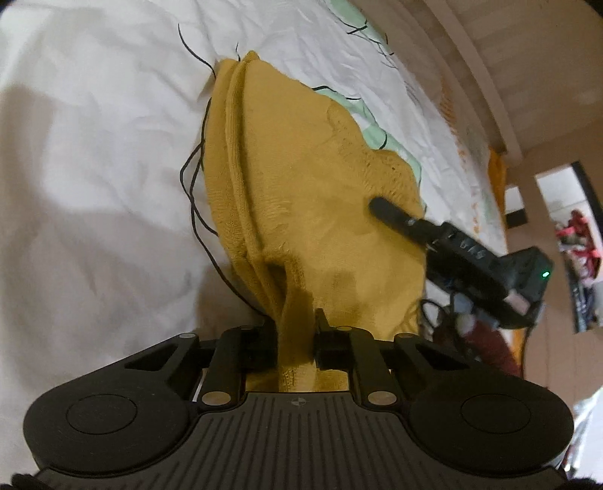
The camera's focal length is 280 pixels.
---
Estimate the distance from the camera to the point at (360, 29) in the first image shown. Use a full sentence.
The distance from the camera to the point at (360, 29) in the first image shown comes out to 15.2 inches.
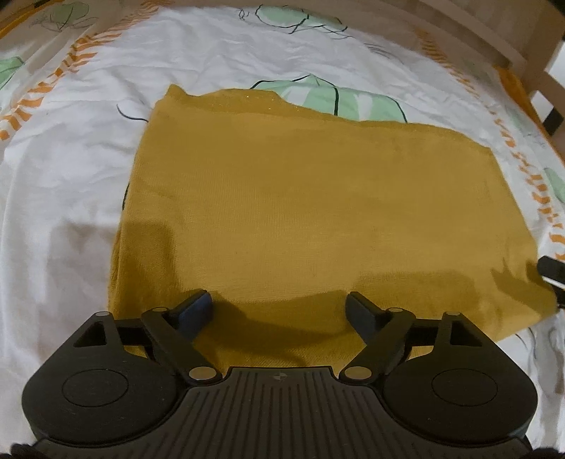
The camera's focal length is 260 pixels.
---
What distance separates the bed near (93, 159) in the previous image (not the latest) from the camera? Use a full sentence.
The depth of the bed near (93, 159) in the previous image (not the latest) is 3.7 inches.
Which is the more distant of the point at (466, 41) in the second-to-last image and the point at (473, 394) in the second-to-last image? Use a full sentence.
Between the point at (466, 41) in the second-to-last image and the point at (473, 394) in the second-to-last image, the one lying at greater depth is the point at (466, 41) in the second-to-last image.
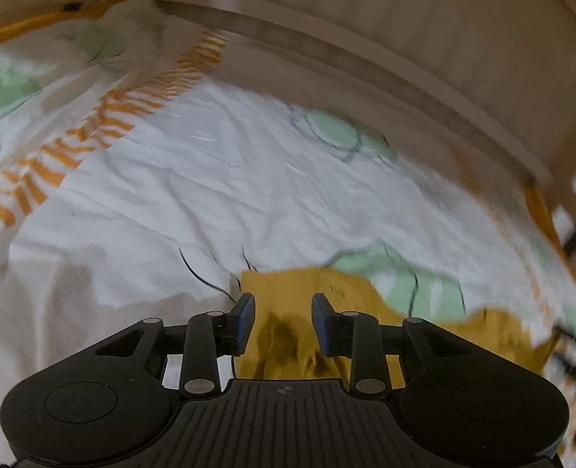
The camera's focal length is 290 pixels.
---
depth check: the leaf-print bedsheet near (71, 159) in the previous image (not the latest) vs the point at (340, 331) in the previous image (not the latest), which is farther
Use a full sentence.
Of the leaf-print bedsheet near (71, 159) in the previous image (not the latest) and the point at (340, 331) in the previous image (not the latest), the camera is farther from the leaf-print bedsheet near (71, 159) in the previous image (not the latest).
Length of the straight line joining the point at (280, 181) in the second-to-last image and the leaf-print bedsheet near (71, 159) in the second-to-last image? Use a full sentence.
The straight-line distance between the point at (280, 181) in the second-to-last image and the leaf-print bedsheet near (71, 159) in the second-to-last image is 6.8 inches.
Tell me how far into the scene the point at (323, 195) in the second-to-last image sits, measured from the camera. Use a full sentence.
The distance from the camera to the point at (323, 195) in the second-to-last image comes out to 6.7 inches.
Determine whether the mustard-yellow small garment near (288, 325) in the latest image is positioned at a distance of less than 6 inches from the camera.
No.
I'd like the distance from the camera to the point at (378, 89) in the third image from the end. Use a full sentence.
The depth at the point at (378, 89) in the third image from the end is 13.7 inches.
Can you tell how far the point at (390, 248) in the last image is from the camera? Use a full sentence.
In camera coordinates, the point at (390, 248) in the last image has a depth of 13.1 inches.
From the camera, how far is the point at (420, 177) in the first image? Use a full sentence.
The distance between the lens and the point at (420, 177) in the first image is 12.3 inches.
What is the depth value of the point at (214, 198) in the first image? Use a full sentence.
From where the picture was taken, the point at (214, 198) in the first image is about 5.1 inches away.
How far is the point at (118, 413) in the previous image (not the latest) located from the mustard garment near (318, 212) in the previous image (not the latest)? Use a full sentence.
The 3D distance between the point at (118, 413) in the previous image (not the latest) and the mustard garment near (318, 212) in the previous image (not the latest) comes to 5.8 inches.
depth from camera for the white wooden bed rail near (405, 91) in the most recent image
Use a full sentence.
The distance from the camera to the white wooden bed rail near (405, 91) in the most recent image comes out to 31.6 inches.
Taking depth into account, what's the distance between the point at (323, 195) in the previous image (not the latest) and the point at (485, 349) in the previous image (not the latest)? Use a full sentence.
The Euclidean distance from the point at (323, 195) in the previous image (not the latest) to the point at (485, 349) in the previous image (not the latest) measures 5.3 inches.
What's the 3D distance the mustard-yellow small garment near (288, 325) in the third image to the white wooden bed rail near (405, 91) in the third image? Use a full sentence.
The 3D distance between the mustard-yellow small garment near (288, 325) in the third image and the white wooden bed rail near (405, 91) in the third image comes to 34.9 inches.
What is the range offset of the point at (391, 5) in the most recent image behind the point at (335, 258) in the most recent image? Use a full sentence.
Depth-wise, the point at (391, 5) in the most recent image exceeds the point at (335, 258) in the most recent image by 14.3 inches.
